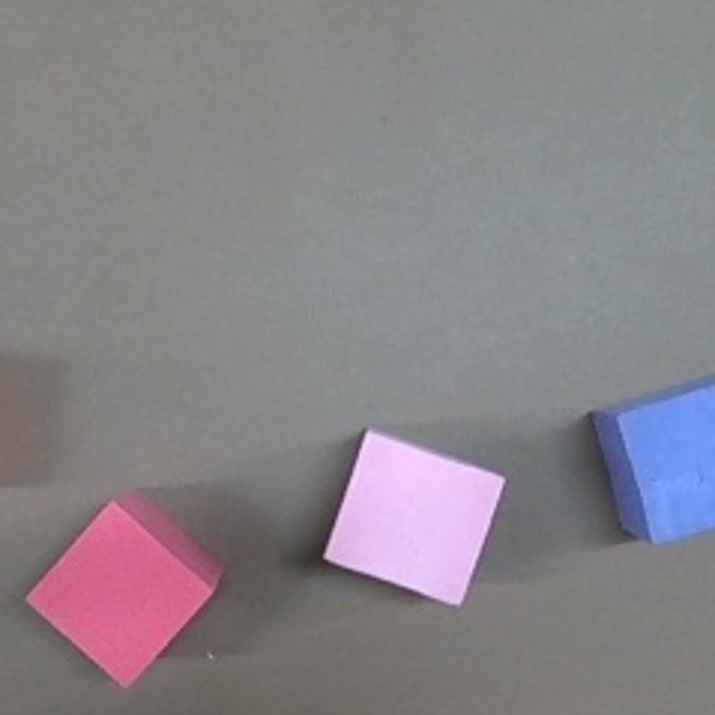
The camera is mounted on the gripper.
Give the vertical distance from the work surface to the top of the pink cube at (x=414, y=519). The top of the pink cube at (x=414, y=519) is 6 cm above the work surface.
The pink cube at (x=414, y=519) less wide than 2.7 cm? No.
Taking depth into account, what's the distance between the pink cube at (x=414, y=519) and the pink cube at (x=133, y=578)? The Euclidean distance from the pink cube at (x=414, y=519) to the pink cube at (x=133, y=578) measures 12 cm.
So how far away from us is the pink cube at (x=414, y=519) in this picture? The range from the camera to the pink cube at (x=414, y=519) is 50 cm.
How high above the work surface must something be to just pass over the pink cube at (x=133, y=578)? The top of the pink cube at (x=133, y=578) is 6 cm above the work surface.
